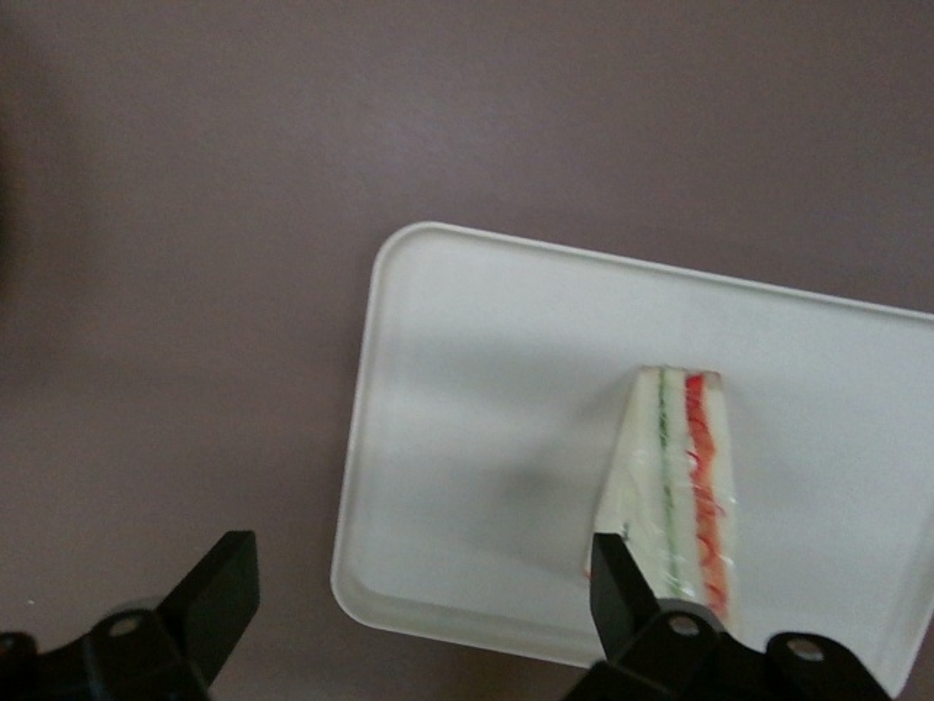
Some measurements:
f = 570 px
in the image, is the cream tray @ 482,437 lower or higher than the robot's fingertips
higher
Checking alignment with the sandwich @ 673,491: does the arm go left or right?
right
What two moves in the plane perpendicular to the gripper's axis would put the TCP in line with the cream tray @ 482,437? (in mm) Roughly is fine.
right 20 millimeters, down 29 millimeters
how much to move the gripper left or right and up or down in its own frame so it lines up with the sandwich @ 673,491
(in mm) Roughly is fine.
right 128 millimeters, down 49 millimeters
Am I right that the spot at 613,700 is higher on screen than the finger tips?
no
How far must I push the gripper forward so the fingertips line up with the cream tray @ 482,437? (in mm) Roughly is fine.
about 190 millimeters
